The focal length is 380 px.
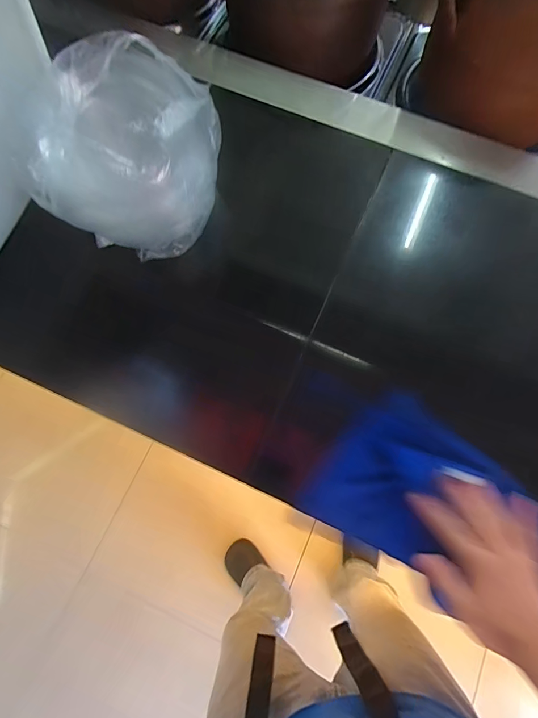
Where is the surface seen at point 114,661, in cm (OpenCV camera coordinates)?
(-53.0, 104.0, 130.0)

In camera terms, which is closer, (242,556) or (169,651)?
(242,556)

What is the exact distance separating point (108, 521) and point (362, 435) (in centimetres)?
115.1

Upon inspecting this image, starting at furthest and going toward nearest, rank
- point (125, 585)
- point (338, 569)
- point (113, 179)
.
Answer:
point (125, 585), point (338, 569), point (113, 179)

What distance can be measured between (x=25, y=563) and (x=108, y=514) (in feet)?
0.846

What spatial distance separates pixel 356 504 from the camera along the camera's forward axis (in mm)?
394

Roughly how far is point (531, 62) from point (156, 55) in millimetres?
513

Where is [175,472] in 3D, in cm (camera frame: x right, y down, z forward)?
(-34.3, 41.6, 138.0)

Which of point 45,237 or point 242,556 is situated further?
point 242,556

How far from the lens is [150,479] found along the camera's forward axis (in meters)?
1.333

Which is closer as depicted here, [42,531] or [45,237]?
[45,237]

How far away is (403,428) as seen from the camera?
418 millimetres

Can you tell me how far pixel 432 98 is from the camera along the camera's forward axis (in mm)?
595

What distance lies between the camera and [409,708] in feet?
1.303

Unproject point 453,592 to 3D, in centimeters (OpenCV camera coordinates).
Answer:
(17.4, 22.0, 35.6)

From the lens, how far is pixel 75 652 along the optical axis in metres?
1.255

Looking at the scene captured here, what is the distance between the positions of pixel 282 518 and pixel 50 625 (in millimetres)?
815

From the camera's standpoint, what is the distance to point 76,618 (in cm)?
125.0

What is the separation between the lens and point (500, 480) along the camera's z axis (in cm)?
40.4

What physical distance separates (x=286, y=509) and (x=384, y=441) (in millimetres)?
992

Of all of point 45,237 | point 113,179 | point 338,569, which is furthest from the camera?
point 338,569

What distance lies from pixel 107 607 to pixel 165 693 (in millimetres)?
378

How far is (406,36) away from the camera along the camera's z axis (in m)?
0.695
